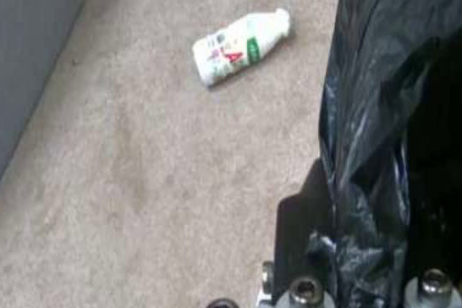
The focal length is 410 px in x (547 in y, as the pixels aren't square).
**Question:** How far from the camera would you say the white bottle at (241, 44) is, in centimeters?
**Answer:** 59.1

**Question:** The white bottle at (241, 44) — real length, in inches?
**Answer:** 5.7

